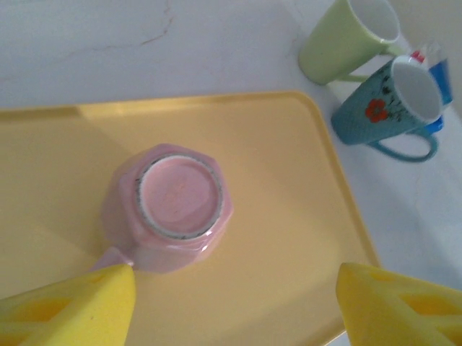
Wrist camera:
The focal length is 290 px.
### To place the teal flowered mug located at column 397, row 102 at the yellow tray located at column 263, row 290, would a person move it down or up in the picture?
down

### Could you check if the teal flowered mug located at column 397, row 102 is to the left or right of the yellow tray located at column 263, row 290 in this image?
right

